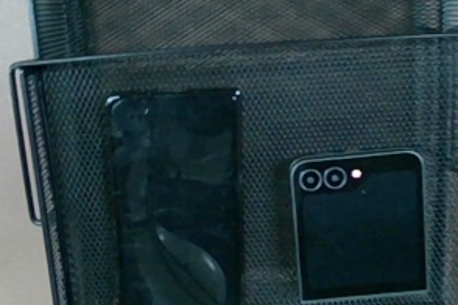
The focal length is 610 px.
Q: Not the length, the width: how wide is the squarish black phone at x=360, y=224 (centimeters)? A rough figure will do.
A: 7 centimeters
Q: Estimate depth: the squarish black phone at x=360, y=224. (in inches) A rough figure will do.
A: 13 inches
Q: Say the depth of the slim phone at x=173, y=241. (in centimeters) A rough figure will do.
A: 34 centimeters
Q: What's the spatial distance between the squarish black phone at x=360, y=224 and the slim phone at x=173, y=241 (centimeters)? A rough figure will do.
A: 10 centimeters
